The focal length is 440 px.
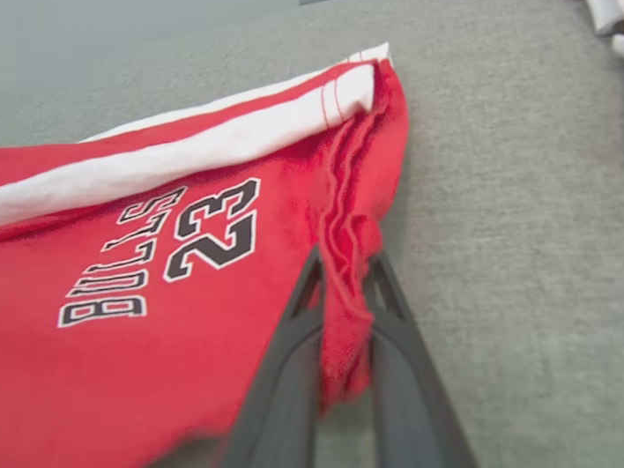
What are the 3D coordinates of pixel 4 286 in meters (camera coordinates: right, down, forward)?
(-0.098, 0.017, 0.146)

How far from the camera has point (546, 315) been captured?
0.333 feet

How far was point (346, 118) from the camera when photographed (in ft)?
0.43

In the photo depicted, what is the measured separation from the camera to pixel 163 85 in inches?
9.46

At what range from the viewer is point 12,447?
0.370 ft

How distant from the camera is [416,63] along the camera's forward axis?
17.8 centimetres

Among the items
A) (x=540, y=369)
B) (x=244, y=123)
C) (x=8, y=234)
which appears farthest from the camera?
(x=8, y=234)

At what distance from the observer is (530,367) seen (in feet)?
0.32

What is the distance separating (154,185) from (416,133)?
3.64 inches

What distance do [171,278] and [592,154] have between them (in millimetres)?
130

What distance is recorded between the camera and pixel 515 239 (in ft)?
0.38

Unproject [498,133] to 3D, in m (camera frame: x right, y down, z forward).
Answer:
(0.063, -0.034, 0.140)

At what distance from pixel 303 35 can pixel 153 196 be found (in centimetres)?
12.8

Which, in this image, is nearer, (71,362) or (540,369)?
(540,369)

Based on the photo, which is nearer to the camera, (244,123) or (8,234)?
(244,123)

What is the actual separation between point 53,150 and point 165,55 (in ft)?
0.42

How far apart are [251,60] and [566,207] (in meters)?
0.17

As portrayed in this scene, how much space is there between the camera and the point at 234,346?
10.9cm

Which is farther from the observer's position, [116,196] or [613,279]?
[116,196]

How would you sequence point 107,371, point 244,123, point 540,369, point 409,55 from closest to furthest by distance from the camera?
point 540,369
point 107,371
point 244,123
point 409,55

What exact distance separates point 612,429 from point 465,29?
0.17m

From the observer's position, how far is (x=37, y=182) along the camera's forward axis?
15.6 cm

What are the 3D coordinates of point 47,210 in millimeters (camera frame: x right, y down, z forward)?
(-92, -8, 157)
